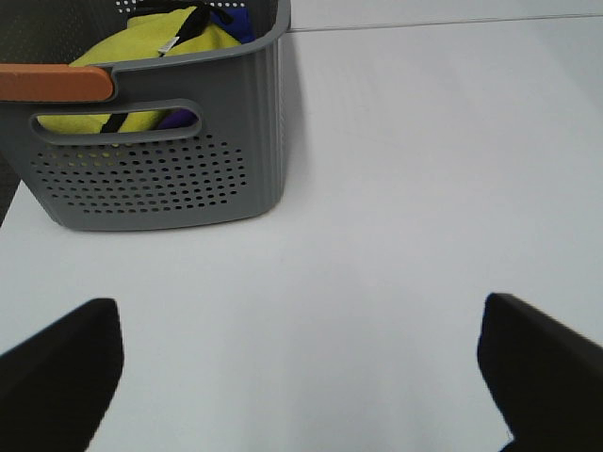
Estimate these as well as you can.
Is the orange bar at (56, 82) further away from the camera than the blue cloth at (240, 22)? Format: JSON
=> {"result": false}
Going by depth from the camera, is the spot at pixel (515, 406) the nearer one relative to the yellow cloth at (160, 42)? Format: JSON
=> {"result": true}
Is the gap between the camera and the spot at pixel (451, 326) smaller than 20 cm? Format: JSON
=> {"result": false}
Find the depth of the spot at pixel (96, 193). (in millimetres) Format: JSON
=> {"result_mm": 383}
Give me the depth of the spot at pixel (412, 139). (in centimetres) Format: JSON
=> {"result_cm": 50.1}
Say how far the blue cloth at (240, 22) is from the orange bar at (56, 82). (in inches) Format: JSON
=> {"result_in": 12.7}
